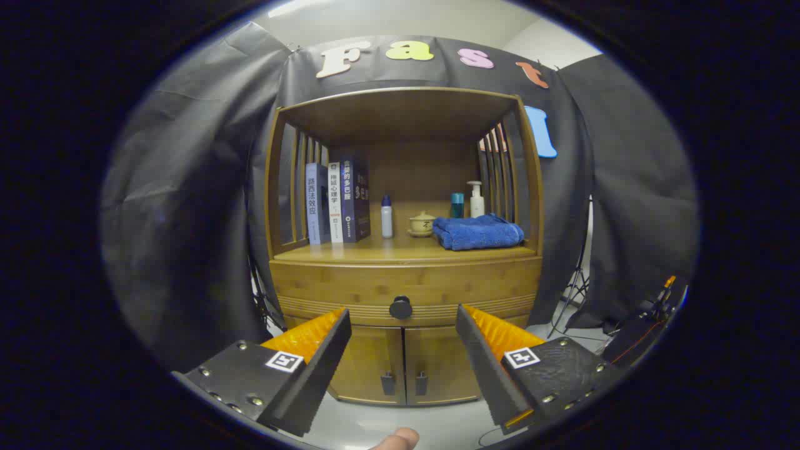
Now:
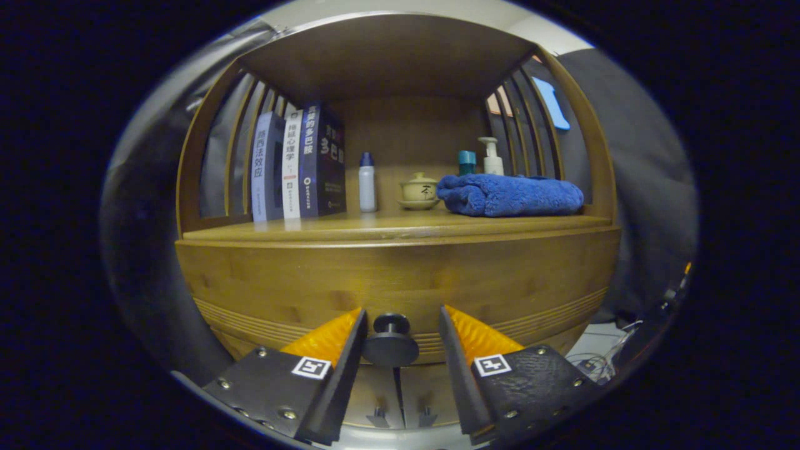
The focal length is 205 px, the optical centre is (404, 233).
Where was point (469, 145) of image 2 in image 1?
[461, 185]
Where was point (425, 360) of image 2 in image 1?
[417, 321]
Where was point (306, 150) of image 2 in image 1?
[346, 196]
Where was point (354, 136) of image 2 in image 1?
[375, 176]
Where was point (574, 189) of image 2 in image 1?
[516, 230]
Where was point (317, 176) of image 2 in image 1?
[354, 215]
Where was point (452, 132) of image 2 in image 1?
[449, 173]
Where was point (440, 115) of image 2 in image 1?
[441, 158]
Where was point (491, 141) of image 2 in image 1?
[476, 184]
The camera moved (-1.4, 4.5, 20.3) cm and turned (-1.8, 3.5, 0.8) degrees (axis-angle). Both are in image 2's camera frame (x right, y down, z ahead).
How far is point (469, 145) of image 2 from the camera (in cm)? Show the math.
Same point in image 1: (461, 185)
Lens distortion: too large to triangulate
Depth by eye ≈ 47.9 cm
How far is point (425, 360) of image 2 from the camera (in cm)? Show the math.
Same point in image 1: (417, 321)
Lens distortion: too large to triangulate
Depth by eye ≈ 14.6 cm
